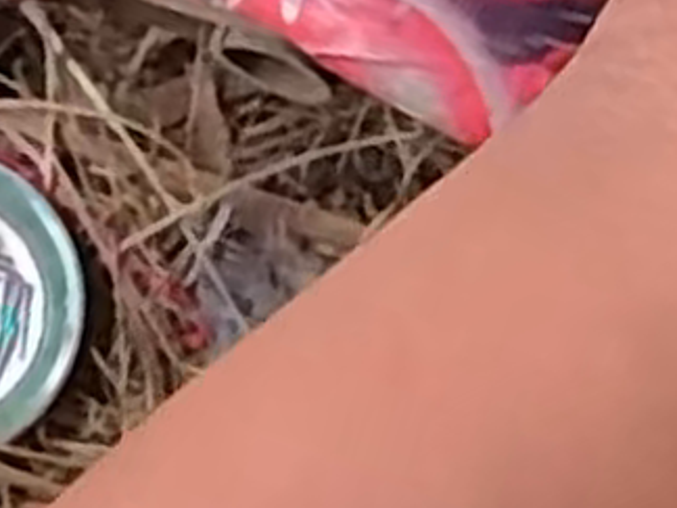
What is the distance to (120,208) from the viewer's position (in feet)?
2.26

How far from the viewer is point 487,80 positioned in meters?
0.46

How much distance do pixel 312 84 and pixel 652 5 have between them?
0.40 meters

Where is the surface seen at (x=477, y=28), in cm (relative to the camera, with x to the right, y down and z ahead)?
(4.0, -6.5, 45.9)

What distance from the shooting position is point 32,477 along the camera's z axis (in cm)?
66.4

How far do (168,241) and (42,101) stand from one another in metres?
0.08

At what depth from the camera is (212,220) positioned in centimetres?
68.6

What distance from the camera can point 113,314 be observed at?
26.73 inches

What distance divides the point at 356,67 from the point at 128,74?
29.4 cm

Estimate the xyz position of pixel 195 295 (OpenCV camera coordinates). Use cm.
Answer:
(-6.2, 1.8, 68.7)

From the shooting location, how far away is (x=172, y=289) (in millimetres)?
686

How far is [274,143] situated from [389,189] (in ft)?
0.22

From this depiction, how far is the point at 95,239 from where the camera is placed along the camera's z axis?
0.69 metres

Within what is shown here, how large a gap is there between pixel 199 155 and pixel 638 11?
552mm

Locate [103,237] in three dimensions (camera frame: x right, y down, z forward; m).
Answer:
(-0.102, -0.007, 0.688)

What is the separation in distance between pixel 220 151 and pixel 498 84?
280 mm

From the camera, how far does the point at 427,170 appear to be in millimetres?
700

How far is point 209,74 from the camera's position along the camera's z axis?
2.394 feet
